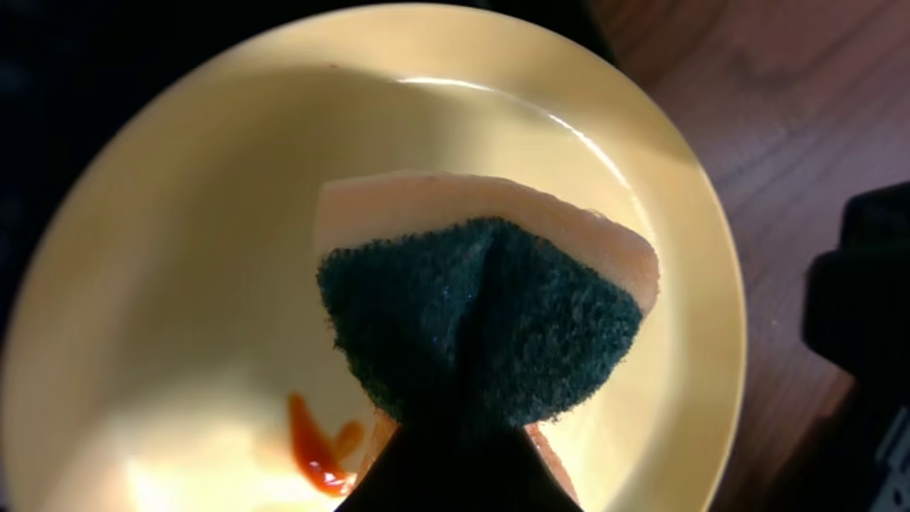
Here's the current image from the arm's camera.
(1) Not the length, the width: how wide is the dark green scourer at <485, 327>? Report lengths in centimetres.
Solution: 3.2 cm
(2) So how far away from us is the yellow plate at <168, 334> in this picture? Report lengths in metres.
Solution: 0.115 m
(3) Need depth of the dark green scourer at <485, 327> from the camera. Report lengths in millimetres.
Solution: 74 mm
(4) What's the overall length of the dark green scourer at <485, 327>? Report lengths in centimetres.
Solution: 4.7 cm
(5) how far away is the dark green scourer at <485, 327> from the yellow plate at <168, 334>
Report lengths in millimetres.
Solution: 88 mm
